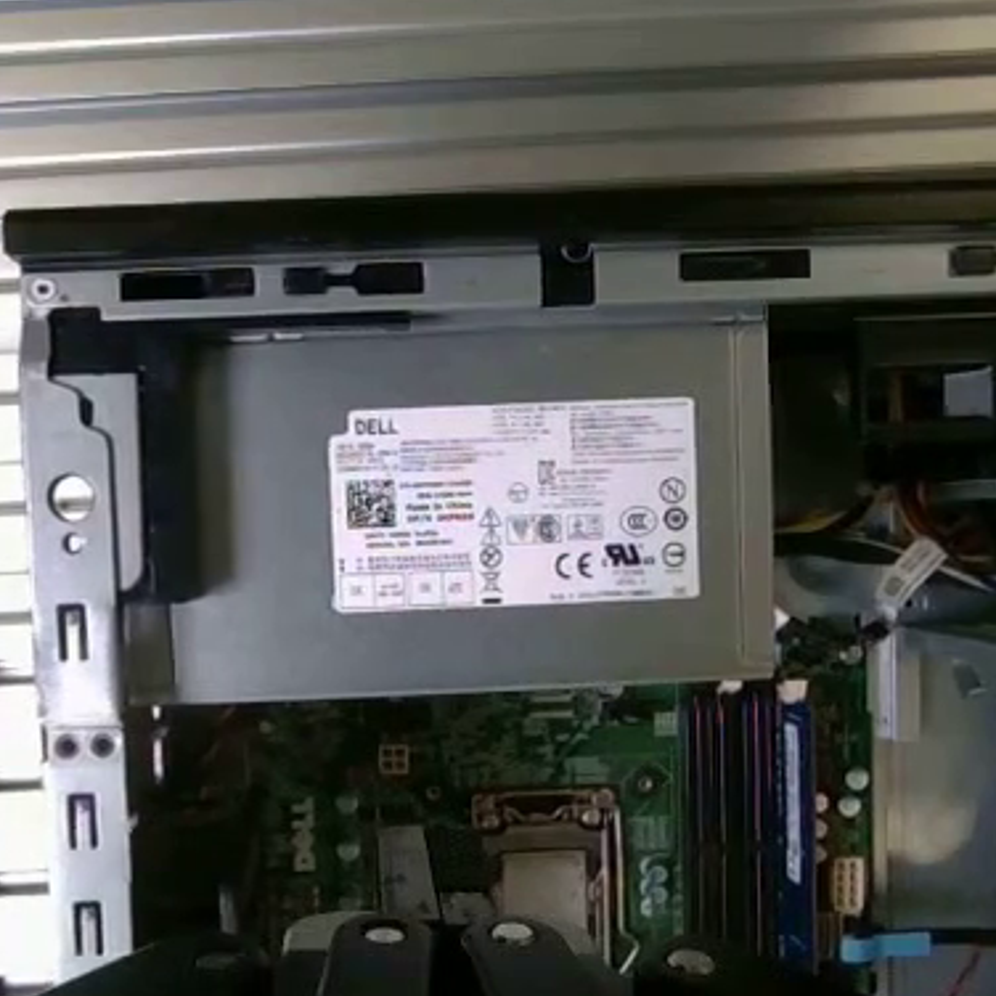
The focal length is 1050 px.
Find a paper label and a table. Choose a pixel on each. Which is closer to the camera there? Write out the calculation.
Paper label: at (517, 501), depth ≈ 22.3 cm
Table: at (295, 75), depth ≈ 36.3 cm
Depths: 22.3 < 36.3
Closer to the camera: paper label
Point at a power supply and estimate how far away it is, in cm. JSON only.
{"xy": [268, 525], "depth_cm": 22.3}
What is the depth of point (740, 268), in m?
0.211
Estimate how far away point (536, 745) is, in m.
0.371
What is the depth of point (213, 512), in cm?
22.2
